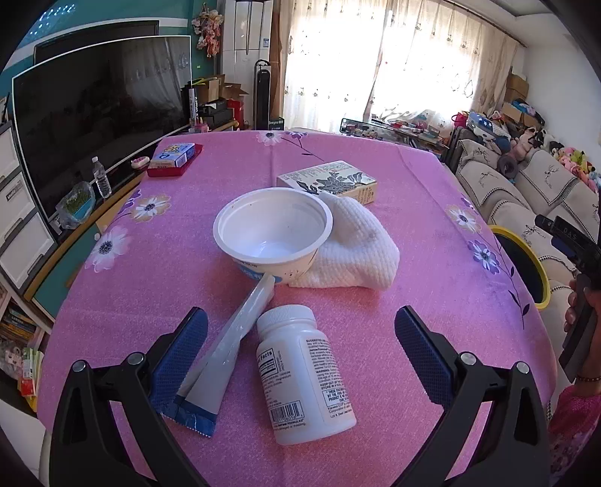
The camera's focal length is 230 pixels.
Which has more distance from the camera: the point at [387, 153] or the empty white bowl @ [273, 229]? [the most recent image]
point at [387, 153]
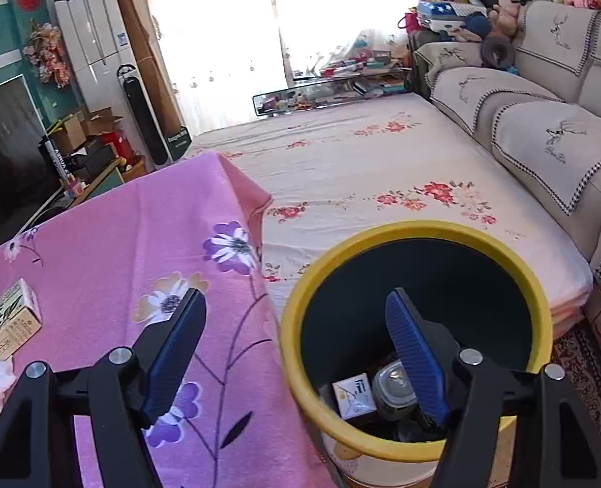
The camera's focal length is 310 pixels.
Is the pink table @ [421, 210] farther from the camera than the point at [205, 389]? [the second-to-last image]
Yes.
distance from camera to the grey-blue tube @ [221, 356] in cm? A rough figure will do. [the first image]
12
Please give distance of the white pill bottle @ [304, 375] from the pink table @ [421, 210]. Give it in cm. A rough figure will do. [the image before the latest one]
30
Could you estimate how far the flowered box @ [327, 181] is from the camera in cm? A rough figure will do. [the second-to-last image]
27
